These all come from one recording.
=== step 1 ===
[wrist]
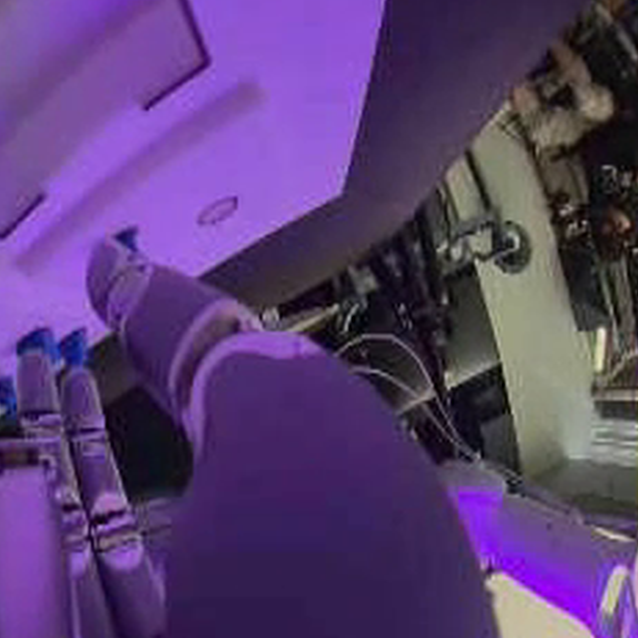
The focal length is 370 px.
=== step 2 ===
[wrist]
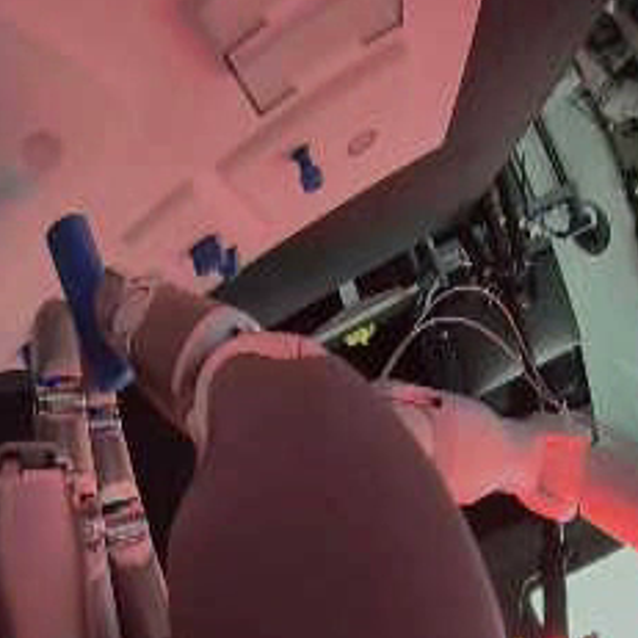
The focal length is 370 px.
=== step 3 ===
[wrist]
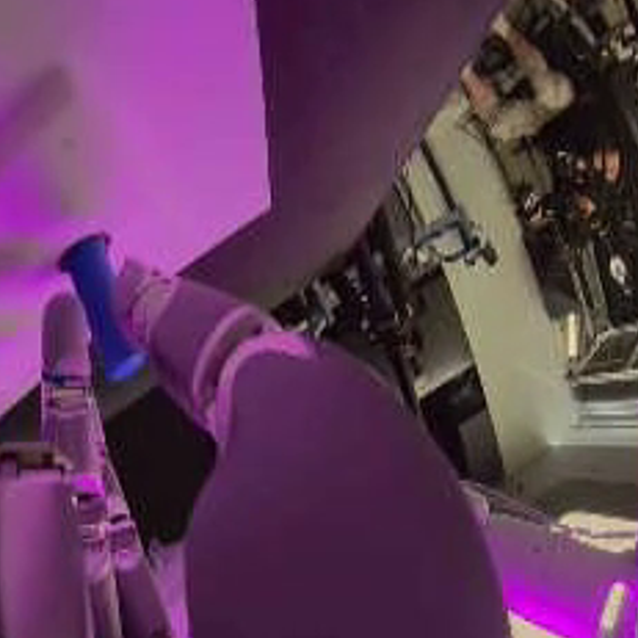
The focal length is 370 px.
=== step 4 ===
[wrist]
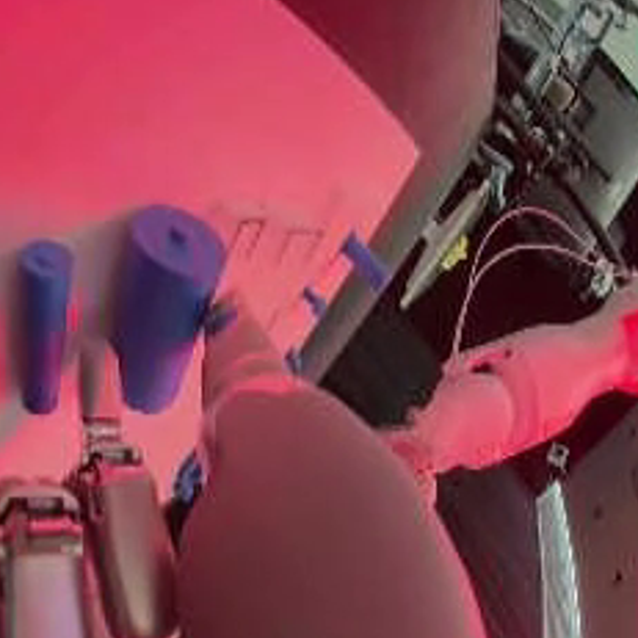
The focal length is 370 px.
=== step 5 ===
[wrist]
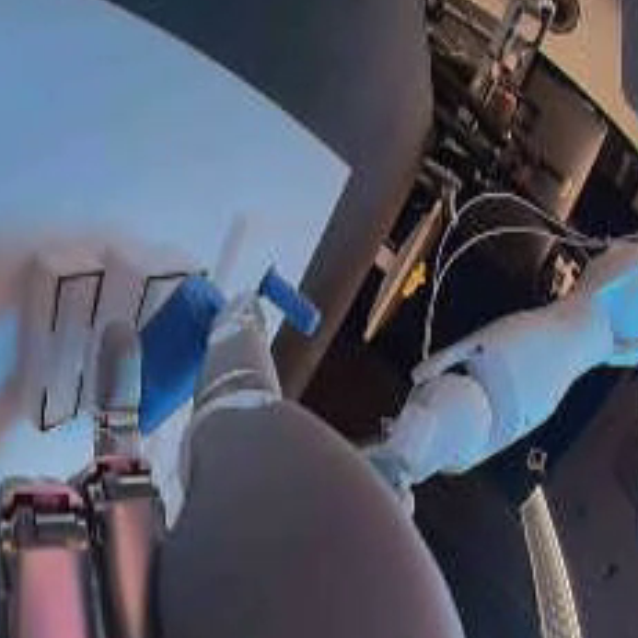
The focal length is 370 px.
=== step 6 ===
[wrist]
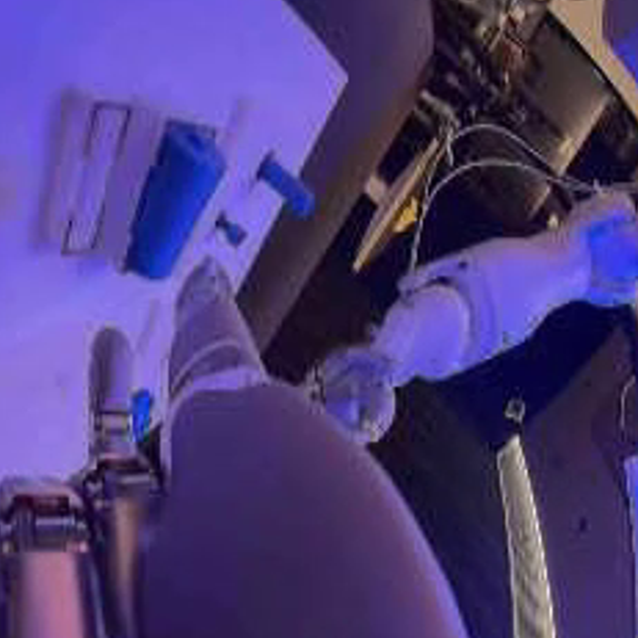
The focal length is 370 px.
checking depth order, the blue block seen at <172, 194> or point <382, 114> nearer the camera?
the blue block seen at <172, 194>
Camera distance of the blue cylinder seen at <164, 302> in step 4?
10.7cm
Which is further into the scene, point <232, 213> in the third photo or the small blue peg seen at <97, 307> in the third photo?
point <232, 213> in the third photo
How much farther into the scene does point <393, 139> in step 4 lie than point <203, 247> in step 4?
17.5cm
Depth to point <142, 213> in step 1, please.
14.7cm
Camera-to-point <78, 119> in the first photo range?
7.1cm
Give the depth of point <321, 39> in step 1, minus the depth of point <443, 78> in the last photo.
-57.7cm
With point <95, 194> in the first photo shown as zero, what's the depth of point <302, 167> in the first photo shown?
9.6cm
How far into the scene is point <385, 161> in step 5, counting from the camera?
45.5cm
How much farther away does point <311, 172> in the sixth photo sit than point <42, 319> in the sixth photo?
26.6cm
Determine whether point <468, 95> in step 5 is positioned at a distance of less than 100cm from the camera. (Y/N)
Y
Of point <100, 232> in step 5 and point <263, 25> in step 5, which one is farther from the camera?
point <263, 25> in step 5
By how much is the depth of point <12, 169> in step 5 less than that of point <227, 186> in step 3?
10.6cm
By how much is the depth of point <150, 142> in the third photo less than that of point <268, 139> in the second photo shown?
8.6cm
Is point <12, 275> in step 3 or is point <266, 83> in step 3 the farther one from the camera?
point <266, 83> in step 3
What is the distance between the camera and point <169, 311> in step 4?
10.9cm
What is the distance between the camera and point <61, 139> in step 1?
7.2cm
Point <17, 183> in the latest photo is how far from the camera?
10.4cm
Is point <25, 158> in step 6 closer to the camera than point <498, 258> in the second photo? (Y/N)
Y
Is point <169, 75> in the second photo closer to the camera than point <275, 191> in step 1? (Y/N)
Y
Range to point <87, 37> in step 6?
10.4cm
